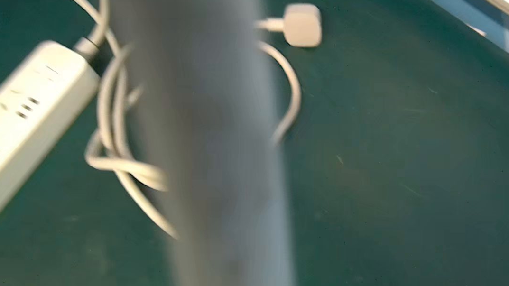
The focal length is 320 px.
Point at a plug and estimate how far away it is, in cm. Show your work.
Position in the image: (300, 23)
Opposite edges: (255, 25), (320, 25)
Span in the image = 320 - 255 = 65 px
Physical span ≈ 6.6 cm
Distance from the camera = focal length × physical span / span in the image = 320 × 6.6 / 65 = 32.5 cm
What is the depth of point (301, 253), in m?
0.26
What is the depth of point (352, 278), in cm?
25.5
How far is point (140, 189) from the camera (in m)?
0.25
